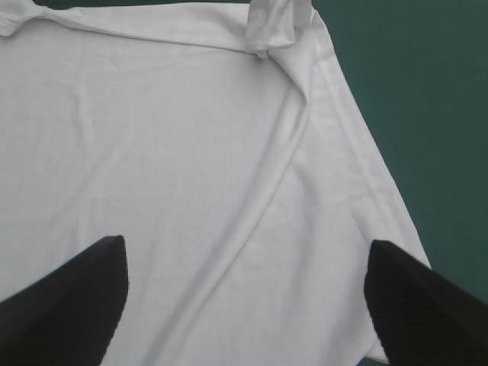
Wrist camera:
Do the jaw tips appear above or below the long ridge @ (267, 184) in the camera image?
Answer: below
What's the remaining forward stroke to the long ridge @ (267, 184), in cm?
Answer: 26.1 centimeters
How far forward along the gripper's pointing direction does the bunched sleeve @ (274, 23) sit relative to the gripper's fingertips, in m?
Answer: 0.302 meters
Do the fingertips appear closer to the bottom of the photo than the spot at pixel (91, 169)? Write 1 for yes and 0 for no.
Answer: 1
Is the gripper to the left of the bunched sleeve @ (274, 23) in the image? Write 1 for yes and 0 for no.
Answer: 1
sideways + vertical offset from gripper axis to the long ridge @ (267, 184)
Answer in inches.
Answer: 0.9 inches right, 3.4 inches down
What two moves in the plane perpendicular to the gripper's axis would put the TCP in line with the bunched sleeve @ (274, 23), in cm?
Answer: 2.9 centimeters right, 7.2 centimeters up
